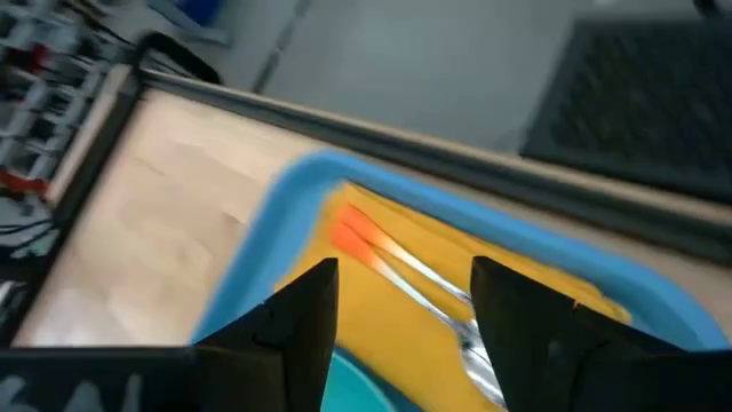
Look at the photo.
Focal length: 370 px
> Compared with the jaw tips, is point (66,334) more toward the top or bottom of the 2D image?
Bottom.
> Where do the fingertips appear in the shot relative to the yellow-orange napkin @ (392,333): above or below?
Above.
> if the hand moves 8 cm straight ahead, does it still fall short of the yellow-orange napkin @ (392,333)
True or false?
True.
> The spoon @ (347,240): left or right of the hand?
left
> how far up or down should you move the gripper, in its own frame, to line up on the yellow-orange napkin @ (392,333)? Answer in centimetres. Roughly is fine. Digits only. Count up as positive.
-12
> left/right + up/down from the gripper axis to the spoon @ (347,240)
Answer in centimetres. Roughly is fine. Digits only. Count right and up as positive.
-3, -7
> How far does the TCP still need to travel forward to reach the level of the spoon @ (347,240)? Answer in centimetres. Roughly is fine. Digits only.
18
